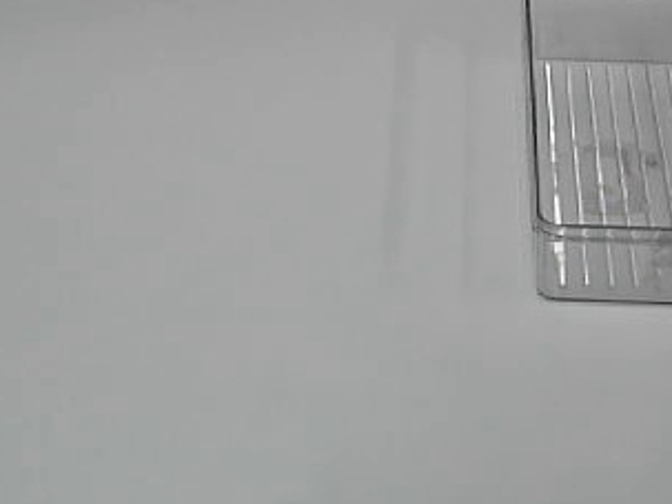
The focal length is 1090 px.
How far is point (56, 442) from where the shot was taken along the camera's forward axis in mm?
427

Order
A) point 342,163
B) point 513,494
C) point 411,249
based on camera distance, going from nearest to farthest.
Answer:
point 513,494, point 411,249, point 342,163

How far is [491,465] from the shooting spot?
410 millimetres

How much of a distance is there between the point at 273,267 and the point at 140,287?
0.057 meters

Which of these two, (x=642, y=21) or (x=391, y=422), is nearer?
(x=391, y=422)

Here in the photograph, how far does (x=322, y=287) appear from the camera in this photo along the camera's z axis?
478mm

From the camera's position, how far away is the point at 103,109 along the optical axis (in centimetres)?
56.7

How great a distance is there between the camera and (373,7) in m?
0.624

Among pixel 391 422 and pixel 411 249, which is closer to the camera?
pixel 391 422

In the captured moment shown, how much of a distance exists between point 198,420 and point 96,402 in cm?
4.1

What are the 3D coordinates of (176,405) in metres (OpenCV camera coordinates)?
(-0.062, 0.060, 0.437)

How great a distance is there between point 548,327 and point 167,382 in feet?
0.522

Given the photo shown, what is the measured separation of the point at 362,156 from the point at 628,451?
203 mm

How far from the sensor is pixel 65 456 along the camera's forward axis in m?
0.422

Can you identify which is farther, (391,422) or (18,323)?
(18,323)

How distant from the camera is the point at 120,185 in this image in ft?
1.729

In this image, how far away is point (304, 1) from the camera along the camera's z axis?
0.629 m

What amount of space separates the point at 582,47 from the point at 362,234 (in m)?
0.182

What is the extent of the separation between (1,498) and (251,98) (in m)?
0.244

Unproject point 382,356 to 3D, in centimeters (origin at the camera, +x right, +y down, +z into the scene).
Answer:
(1.9, 4.3, 45.0)

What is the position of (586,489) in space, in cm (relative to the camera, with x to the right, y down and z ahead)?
(9.4, 8.9, 40.0)

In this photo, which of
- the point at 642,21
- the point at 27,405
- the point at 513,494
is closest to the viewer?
the point at 513,494

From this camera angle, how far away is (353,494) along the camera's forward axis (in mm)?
404
